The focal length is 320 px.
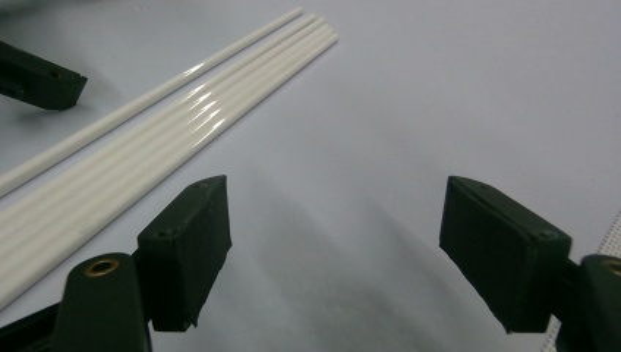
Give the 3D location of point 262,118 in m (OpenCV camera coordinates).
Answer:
(-0.022, -0.027, 0.149)

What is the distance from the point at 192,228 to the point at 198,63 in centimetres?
12.2

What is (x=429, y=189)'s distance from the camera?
0.130 meters

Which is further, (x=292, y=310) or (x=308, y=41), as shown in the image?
(x=308, y=41)

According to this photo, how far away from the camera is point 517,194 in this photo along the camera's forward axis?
12.9 cm

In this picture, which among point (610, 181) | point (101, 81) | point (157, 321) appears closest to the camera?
point (157, 321)

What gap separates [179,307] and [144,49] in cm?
15.7

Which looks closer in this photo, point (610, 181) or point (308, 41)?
point (610, 181)

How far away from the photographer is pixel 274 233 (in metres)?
0.122

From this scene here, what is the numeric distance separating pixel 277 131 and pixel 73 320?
0.106 metres

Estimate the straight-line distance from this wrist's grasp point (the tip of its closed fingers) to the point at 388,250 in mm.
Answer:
30

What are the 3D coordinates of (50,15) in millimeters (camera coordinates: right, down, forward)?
(-154, -95, 188)

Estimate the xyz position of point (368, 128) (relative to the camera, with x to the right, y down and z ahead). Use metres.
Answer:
(0.027, -0.022, 0.145)

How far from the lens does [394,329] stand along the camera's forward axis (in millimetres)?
106

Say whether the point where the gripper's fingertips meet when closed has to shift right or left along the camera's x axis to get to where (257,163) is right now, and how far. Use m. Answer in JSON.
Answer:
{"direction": "left", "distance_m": 0.031}

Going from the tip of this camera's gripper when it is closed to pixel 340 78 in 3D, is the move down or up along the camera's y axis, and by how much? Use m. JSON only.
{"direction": "up", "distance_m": 0.055}

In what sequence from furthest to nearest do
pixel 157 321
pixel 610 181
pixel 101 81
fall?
pixel 101 81
pixel 610 181
pixel 157 321

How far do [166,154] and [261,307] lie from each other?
0.249 ft

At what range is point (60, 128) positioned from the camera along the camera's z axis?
0.484ft

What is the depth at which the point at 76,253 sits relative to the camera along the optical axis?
4.70 inches

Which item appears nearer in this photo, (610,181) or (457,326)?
(457,326)

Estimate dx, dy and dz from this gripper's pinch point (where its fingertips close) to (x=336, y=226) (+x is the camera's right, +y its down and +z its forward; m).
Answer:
(0.001, 0.013, 0.011)

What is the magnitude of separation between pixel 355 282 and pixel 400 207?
1.37 inches

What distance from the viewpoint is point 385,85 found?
15.8 centimetres

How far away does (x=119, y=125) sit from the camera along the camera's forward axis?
0.481 feet

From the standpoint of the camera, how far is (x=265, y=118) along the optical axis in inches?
5.85

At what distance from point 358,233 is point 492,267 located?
0.054 meters
